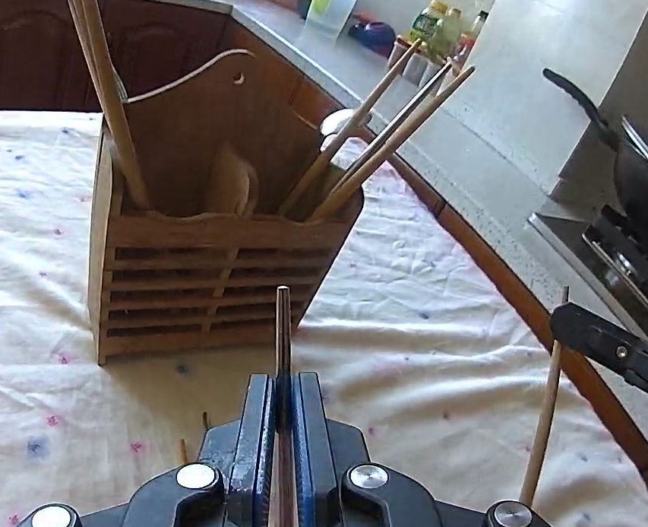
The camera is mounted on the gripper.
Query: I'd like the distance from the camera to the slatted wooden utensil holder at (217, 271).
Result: Roughly 10.1 in
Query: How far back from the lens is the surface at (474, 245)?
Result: Roughly 23.7 in
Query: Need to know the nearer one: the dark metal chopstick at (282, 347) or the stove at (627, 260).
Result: The dark metal chopstick
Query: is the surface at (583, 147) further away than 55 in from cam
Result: Nope
